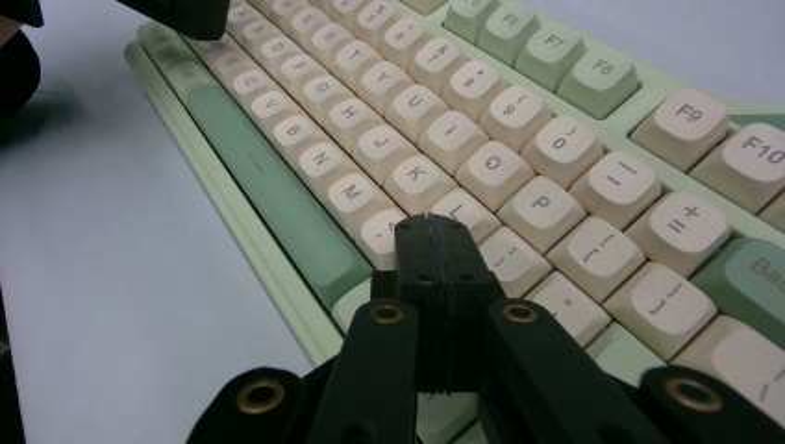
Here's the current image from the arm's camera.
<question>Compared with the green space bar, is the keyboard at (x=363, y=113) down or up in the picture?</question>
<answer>up</answer>
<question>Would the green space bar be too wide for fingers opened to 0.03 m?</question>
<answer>no</answer>
